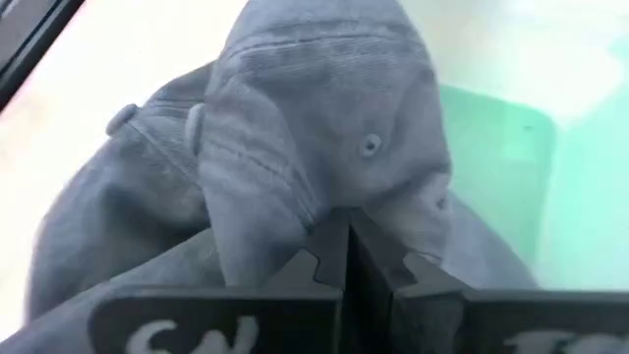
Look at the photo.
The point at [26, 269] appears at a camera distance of 7.9 inches.
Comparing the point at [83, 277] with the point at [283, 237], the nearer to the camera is the point at [283, 237].
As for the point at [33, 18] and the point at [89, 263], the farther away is the point at [33, 18].
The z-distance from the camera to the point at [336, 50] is 4.4 inches.
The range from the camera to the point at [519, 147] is 8.1 inches.
